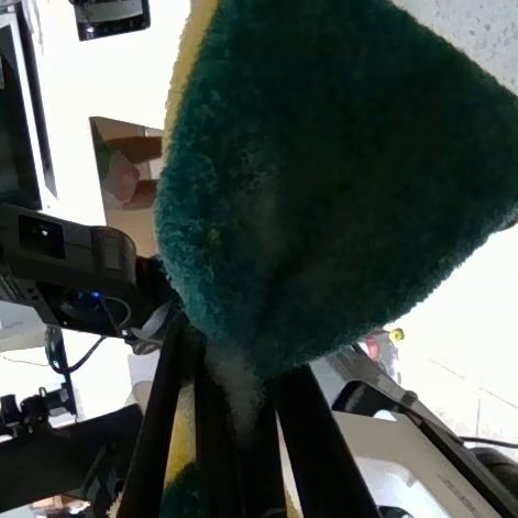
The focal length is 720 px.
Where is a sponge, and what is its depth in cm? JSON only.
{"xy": [356, 154], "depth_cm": 9.0}
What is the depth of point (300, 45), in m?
0.088
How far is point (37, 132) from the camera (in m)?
1.470
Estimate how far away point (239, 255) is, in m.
0.095
